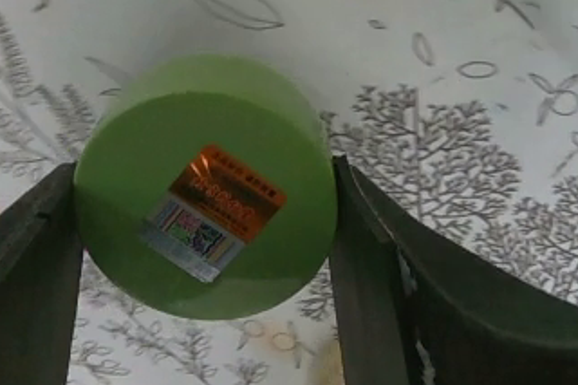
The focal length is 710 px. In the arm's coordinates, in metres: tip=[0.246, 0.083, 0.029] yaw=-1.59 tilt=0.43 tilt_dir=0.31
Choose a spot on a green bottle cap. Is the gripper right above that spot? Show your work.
Green bottle cap: at (205, 179)
Spot straight below the gripper: (209, 178)
Offset right in the image ≈ 0.002 m
Offset up in the image ≈ 0.011 m
Image right, in the arm's axes = (cos(yaw), sin(yaw)) = (cos(-1.59), sin(-1.59)) = (-0.019, -1.000)
Image up, in the arm's axes = (-sin(yaw), cos(yaw)) = (1.000, -0.019)
Move = offset right × image right + offset up × image up = 0.002 × (-0.019, -1.000) + 0.011 × (1.000, -0.019) = (0.011, -0.002) m
Target = tip + move = (0.246, 0.083) + (0.011, -0.002) = (0.257, 0.081) m
Distance to move = √(0.011² + (-0.002)²) = 0.011 m
Lined up (within 0.02 m)? 0.011 < 0.02, so yes
